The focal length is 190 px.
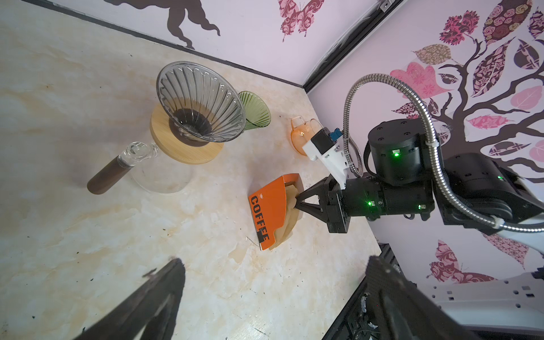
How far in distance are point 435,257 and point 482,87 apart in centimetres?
52.4

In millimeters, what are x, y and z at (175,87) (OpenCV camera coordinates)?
(-123, -85, 233)

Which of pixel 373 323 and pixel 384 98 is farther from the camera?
pixel 384 98

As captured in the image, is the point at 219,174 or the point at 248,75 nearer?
the point at 219,174

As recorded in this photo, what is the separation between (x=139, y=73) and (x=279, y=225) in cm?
40.7

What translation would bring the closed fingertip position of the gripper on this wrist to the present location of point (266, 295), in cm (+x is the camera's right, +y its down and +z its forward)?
(-1.6, 18.8, 26.9)

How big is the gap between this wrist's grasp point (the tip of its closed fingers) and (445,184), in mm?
234

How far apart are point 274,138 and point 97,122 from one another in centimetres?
40.0

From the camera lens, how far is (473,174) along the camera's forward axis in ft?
0.739

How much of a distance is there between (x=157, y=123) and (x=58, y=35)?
0.287m

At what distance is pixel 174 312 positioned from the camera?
8.7 centimetres

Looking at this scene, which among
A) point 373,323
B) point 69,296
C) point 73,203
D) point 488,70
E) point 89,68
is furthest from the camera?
point 488,70

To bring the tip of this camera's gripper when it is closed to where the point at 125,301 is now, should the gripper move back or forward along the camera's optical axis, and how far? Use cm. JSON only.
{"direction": "back", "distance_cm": 2.9}

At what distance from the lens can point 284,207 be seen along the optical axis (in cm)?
35.2

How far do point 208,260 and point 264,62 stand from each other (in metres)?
0.647

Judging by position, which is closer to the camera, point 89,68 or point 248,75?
point 89,68

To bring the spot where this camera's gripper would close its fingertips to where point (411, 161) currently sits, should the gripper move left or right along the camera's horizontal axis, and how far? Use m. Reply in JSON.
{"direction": "right", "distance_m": 0.163}

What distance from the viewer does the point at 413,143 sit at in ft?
0.717

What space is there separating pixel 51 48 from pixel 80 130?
0.494 ft

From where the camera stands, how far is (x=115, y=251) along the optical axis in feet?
0.842

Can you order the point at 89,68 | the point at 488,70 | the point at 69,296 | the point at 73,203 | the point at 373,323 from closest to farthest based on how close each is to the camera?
1. the point at 69,296
2. the point at 73,203
3. the point at 89,68
4. the point at 373,323
5. the point at 488,70

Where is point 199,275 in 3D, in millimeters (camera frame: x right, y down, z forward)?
(-123, 172, 306)

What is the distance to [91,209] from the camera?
26.0 centimetres

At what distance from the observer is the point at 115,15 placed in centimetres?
41.2

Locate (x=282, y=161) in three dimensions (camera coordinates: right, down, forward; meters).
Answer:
(0.020, 0.000, 0.559)

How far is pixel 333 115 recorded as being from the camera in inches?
33.99

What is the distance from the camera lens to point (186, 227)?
32.5cm
